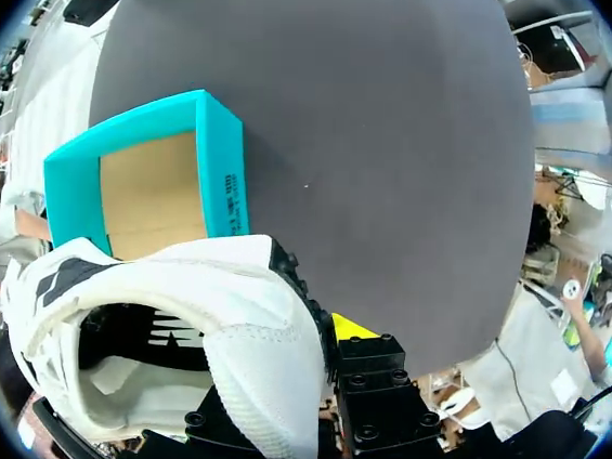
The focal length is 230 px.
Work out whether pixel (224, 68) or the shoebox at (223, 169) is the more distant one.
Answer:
Pixel (224, 68) is further.
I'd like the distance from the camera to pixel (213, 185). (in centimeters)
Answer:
I'd say 19.0cm.
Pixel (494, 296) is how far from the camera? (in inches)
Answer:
The camera is 16.2in from pixel (494, 296).
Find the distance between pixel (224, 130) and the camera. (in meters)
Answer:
About 0.219m from the camera.
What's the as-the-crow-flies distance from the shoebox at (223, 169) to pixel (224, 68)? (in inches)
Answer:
About 7.4in.
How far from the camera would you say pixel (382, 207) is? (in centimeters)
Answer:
I'd say 33.5cm.
